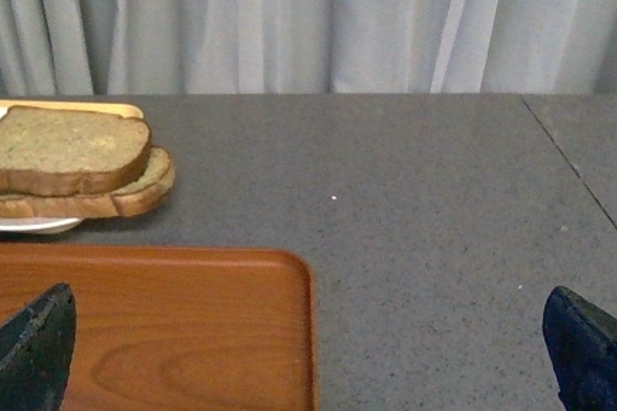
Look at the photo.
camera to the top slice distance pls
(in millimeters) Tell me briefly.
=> Approximately 467 millimetres.
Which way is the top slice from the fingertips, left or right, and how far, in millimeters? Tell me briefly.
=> Should be 189 millimetres to the left.
